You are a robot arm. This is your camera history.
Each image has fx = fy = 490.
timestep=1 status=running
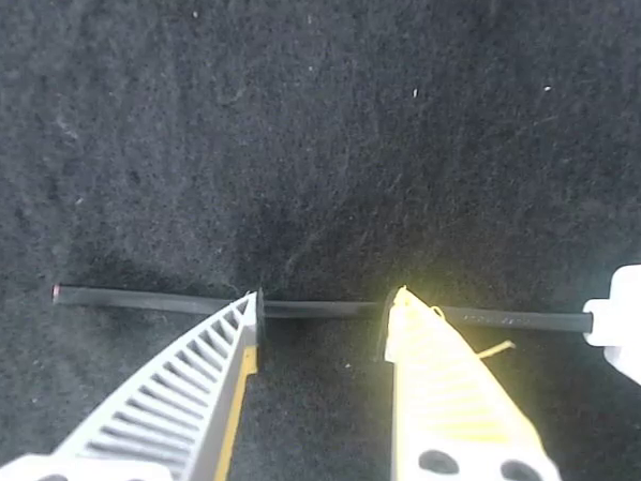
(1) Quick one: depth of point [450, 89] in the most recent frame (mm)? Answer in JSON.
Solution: {"answer_mm": 118}
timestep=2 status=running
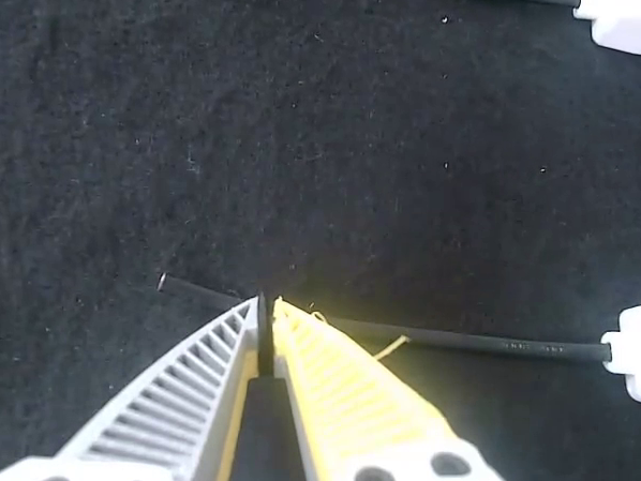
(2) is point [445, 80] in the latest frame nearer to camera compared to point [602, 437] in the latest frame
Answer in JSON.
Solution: {"answer": false}
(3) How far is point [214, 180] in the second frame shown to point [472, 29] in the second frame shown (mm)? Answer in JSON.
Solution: {"answer_mm": 110}
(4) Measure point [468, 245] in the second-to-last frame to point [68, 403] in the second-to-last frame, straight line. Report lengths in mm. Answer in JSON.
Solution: {"answer_mm": 108}
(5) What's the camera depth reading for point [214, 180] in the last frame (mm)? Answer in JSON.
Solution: {"answer_mm": 153}
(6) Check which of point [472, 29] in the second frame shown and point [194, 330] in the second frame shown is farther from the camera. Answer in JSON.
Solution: {"answer": "point [472, 29] in the second frame shown"}
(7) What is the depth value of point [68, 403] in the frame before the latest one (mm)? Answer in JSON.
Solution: {"answer_mm": 122}
